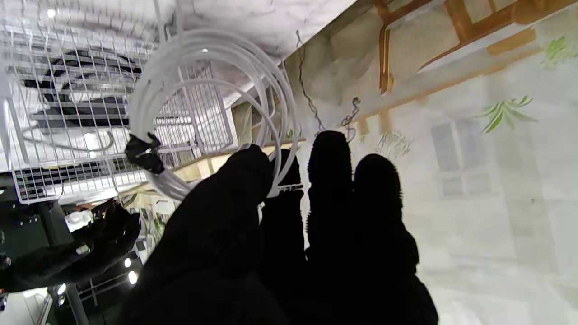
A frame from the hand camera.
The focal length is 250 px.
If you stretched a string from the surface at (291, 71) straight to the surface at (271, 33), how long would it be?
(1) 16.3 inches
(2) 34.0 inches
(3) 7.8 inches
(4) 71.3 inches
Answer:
1
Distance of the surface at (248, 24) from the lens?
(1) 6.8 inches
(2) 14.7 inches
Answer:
2
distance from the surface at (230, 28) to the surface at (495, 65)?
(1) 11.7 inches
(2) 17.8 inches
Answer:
2
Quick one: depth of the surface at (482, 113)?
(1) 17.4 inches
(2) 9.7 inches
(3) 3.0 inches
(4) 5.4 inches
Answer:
1
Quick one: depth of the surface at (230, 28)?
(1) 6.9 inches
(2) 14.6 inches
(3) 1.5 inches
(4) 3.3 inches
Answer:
2
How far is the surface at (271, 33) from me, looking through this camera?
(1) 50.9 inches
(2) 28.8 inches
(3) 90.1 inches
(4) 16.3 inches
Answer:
4
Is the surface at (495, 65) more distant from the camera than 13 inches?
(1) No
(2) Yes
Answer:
2
